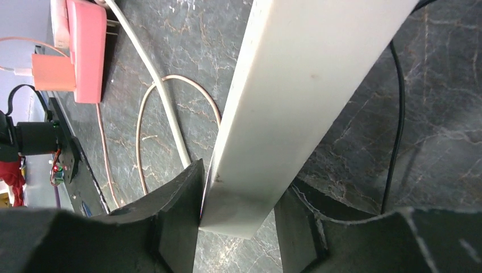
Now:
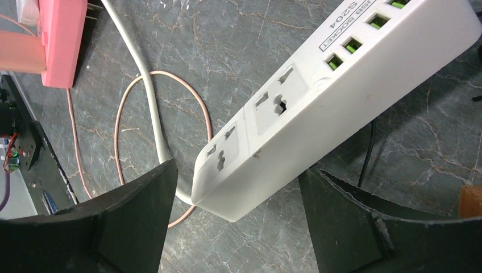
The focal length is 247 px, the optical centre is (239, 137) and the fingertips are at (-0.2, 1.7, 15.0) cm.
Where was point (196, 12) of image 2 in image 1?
[202, 11]
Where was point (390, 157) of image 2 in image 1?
[429, 144]
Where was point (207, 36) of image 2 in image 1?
[213, 32]
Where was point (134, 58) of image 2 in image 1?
[148, 66]
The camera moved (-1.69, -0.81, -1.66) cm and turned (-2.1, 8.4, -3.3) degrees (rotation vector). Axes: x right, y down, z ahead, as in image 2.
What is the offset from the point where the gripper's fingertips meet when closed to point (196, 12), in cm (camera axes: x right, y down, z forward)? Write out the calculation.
In image 1: (202, 11)
Lens distortion: small
With the camera's turn undone = (202, 11) rotated by (2.1, -8.4, 3.3) degrees = (171, -8)
Disparity in x = 171 - 196 = -25 px
Pixels from centre = 171 - 239 = -68 px
Depth = (focal length · move right - pixels from centre · move ahead) / disparity = (247 · (-1.69) - (-68) · (-1.66)) / (-25) = (-417.43 - 112.88) / (-25) = -530.31 / (-25) = 21.2 cm
Right of the camera = (x - centre x) · depth / focal length = (196 - 239) · 21.2 / 247 = -3.7 cm
Down from the camera = (y - centre y) · depth / focal length = (12 - 137) · 21.2 / 247 = -10.7 cm
From the fingertips = (right, down, depth) - fingertips = (-3.7, -10.7, 21.2) - (-0.2, 1.7, 15.0) = (-3.5, -12.4, 6.2) cm
Would the fingertips close on that exact spot? no
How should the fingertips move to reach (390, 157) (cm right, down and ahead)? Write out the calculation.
In image 1: (429, 144)
Lens distortion: small
With the camera's turn undone = (429, 144) rotated by (2.1, -8.4, 3.3) degrees = (376, 144)
Disparity in x = 376 - 390 = -14 px
Pixels from centre = 376 - 239 = 137 px
Depth = (focal length · move right - pixels from centre · move ahead) / disparity = (247 · (-1.69) - 137 · (-1.66)) / (-14) = (-417.43 - (-227.42)) / (-14) = -190.01 / (-14) = 13.6 cm
Right of the camera = (x - centre x) · depth / focal length = (390 - 239) · 13.6 / 247 = 8.3 cm
Down from the camera = (y - centre y) · depth / focal length = (157 - 137) · 13.6 / 247 = 1.1 cm
From the fingertips = (right, down, depth) - fingertips = (8.3, 1.1, 13.6) - (-0.2, 1.7, 15.0) = (8.5, -0.6, -1.4) cm
Would the fingertips close on that exact spot? no
